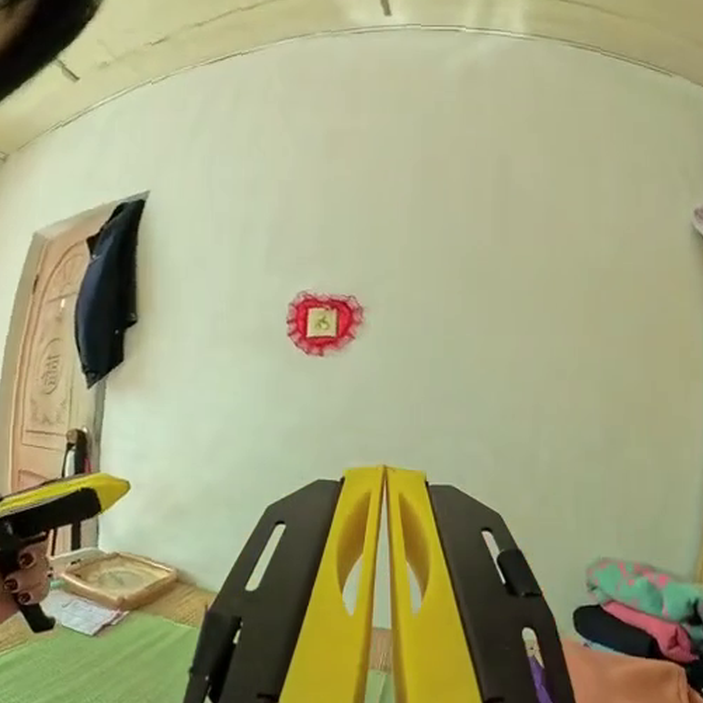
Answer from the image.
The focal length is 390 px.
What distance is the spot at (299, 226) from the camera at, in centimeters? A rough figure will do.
150 centimeters.
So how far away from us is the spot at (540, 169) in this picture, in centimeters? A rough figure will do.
134 centimeters.
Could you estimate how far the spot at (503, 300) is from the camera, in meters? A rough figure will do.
1.27 meters.
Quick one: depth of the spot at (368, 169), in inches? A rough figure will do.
59 inches.
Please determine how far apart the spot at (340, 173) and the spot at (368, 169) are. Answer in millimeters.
107 millimeters.
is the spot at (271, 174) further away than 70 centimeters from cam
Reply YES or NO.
YES.
